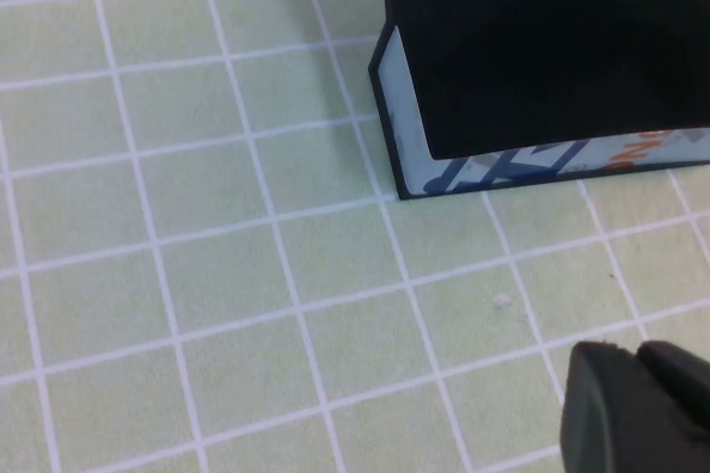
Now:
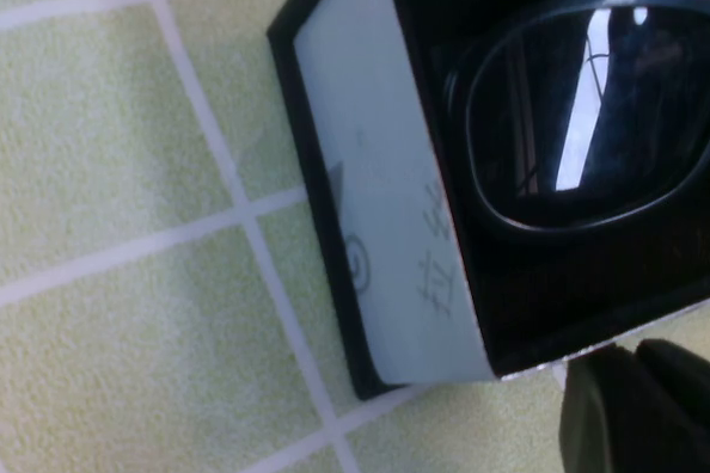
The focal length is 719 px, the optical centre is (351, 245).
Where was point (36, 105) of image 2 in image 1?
[284, 75]
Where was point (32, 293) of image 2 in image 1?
[277, 134]
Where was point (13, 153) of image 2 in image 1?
[275, 90]
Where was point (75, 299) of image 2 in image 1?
[291, 138]
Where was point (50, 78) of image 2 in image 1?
[290, 67]
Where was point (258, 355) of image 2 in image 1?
[353, 167]
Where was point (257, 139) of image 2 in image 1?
[362, 93]
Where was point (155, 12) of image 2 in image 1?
[329, 47]
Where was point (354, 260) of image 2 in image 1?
[393, 136]
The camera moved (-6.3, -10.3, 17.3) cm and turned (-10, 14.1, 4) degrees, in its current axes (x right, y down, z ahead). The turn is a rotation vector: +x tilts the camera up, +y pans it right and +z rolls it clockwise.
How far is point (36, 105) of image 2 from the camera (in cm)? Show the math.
Same point in image 1: (284, 75)
Lens distortion: small
Corrected for the turn = (284, 75) rotated by (10, -14.1, -4) degrees = (69, -68)
Shift in y = -68 - 105 = -173 px
Pixels from centre = -68 - 245 = -313 px
Depth = (focal length · move down - pixels from centre · move ahead) / shift = (719 · (-10.3) - (-313) · 17.3) / (-173) = (-7405.7 - (-5414.9)) / (-173) = -1990.8 / (-173) = 11.5 cm
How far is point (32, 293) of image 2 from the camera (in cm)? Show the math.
Same point in image 1: (277, 134)
Lens distortion: small
Corrected for the turn = (277, 134) rotated by (10, -14.1, -4) degrees = (68, 2)
Shift in y = 2 - 293 = -291 px
Pixels from centre = 2 - 245 = -243 px
Depth = (focal length · move down - pixels from centre · move ahead) / shift = (719 · (-10.3) - (-243) · 17.3) / (-291) = (-7405.7 - (-4203.9)) / (-291) = -3201.8 / (-291) = 11.0 cm
